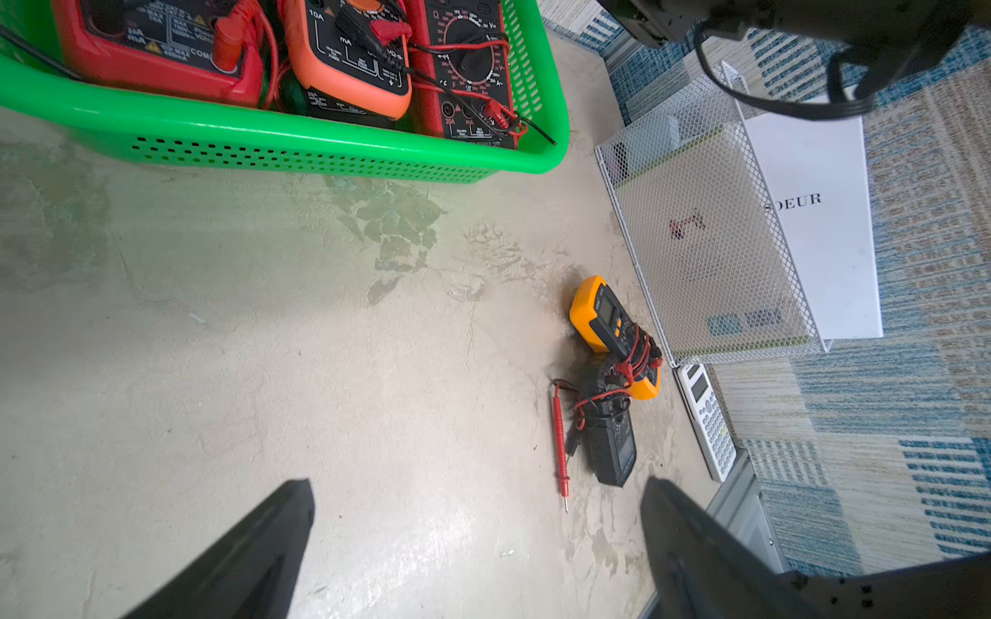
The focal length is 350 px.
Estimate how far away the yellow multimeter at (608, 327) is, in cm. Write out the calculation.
True size ≈ 14.2 cm
Endpoints: (578, 290), (658, 388)
Size in pixels = √((658 − 578)² + (388 − 290)²) = 127 px
Distance from the camera = focal length × true size ÷ size in pixels = 350 × 14.2 ÷ 127 = 39.1 cm
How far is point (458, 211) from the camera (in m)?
0.34
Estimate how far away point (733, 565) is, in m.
0.07
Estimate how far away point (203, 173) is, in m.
0.23
